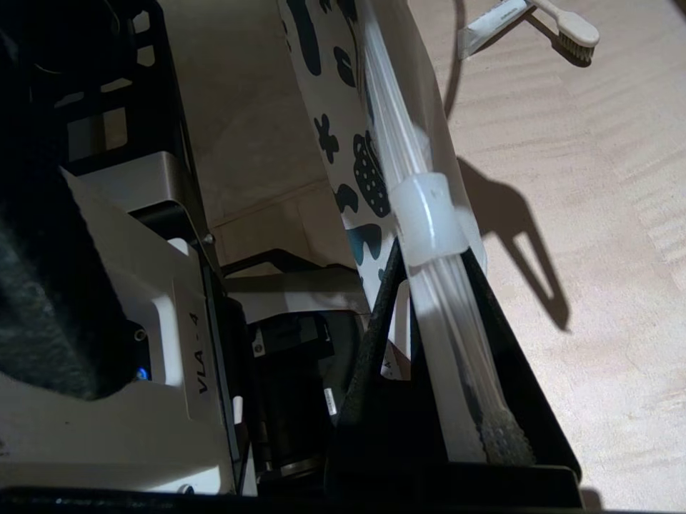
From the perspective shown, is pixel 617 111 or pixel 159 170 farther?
pixel 159 170

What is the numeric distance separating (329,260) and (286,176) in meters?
0.262

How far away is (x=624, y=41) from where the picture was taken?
0.241 meters

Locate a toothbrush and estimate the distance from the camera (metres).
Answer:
(575, 27), 0.229 metres

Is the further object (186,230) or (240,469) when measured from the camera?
(186,230)

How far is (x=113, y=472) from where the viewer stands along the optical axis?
0.224m

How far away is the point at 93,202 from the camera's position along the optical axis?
27.0cm

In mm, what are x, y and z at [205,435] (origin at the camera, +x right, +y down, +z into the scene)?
(-88, 114, 305)

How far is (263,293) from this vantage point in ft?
2.643

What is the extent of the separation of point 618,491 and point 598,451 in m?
0.016

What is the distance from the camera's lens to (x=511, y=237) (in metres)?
0.217

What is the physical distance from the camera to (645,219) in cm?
20.4

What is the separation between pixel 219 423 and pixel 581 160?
28.4 cm

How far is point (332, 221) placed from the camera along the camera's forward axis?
3.540 feet

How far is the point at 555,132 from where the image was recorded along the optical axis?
23.1 centimetres

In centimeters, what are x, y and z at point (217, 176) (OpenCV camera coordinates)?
(-32.1, -20.9, 123.0)

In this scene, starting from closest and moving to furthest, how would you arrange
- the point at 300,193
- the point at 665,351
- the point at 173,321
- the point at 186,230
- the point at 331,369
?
the point at 665,351 → the point at 173,321 → the point at 186,230 → the point at 331,369 → the point at 300,193

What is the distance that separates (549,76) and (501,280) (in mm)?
123
